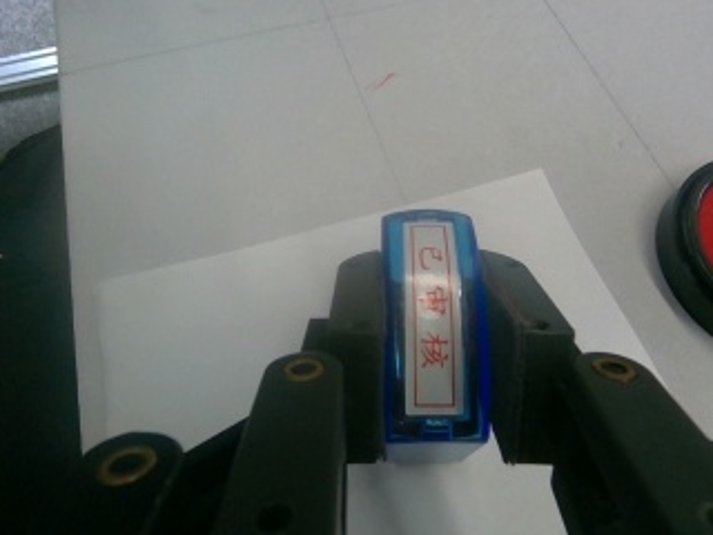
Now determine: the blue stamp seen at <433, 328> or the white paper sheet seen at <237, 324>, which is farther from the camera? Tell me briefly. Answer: The white paper sheet is farther.
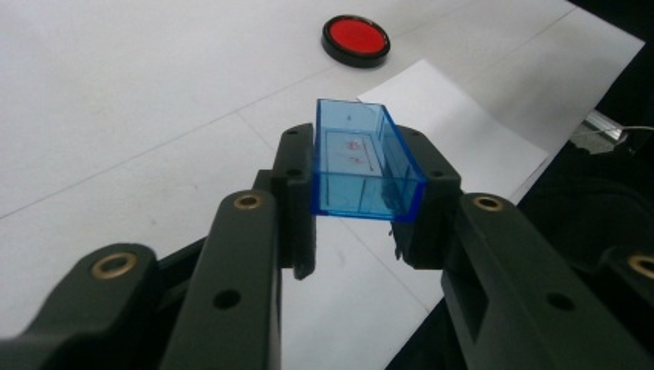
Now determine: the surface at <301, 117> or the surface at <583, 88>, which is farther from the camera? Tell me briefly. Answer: The surface at <583, 88> is farther.
